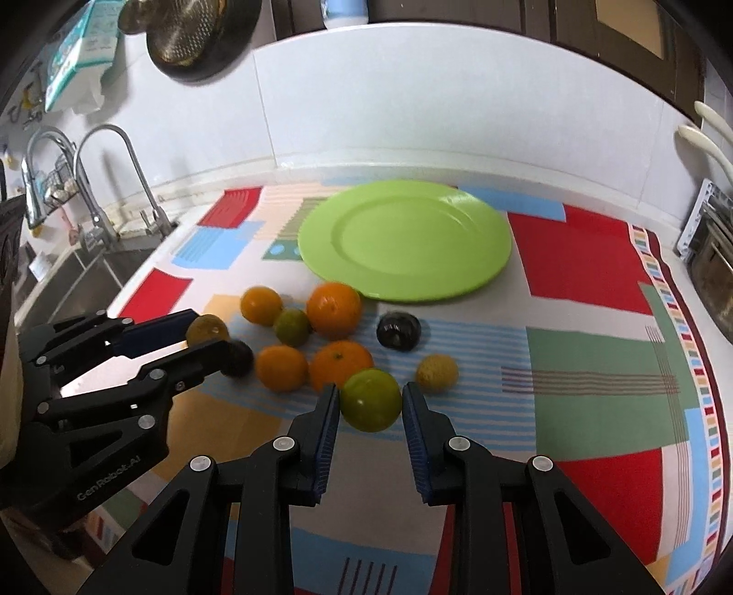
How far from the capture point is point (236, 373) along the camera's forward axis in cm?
18.8

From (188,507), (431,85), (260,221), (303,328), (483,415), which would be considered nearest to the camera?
(188,507)

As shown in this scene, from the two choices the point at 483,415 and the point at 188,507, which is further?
the point at 483,415

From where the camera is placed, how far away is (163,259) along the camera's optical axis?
0.30 metres

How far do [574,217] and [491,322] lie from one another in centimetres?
24.8

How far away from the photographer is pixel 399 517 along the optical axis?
0.424 feet

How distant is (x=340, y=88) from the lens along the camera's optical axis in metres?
0.28

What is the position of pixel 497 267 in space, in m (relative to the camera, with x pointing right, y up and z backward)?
(0.111, 0.042, -0.227)

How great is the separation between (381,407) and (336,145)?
0.37 metres

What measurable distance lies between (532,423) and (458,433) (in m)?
0.05

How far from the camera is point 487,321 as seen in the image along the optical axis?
0.21 metres

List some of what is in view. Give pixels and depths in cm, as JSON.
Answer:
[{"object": "green citrus", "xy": [371, 399], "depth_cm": 11.6}]

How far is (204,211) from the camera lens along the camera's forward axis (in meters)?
0.42

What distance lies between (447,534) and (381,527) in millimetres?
38

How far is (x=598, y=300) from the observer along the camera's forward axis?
0.22 meters

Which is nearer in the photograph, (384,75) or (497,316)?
(497,316)

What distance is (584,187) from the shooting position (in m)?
0.29

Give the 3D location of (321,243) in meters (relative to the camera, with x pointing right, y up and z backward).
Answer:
(-0.049, 0.072, -0.276)
